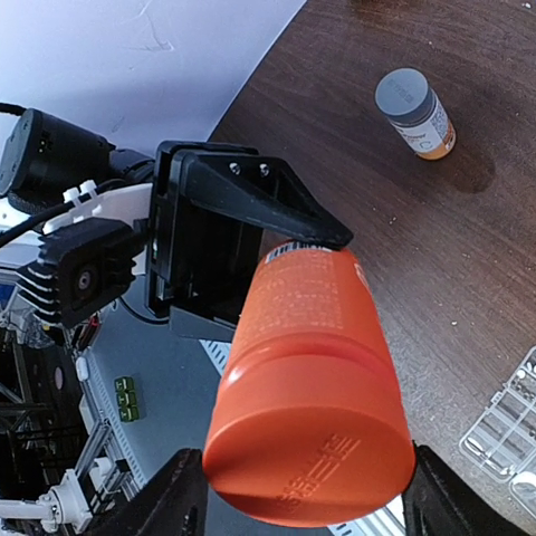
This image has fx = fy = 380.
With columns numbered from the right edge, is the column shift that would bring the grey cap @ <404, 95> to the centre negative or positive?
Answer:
Positive
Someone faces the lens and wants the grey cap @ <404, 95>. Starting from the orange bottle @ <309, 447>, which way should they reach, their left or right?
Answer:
Left
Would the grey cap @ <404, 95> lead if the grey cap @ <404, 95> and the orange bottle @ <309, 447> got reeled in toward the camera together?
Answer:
No
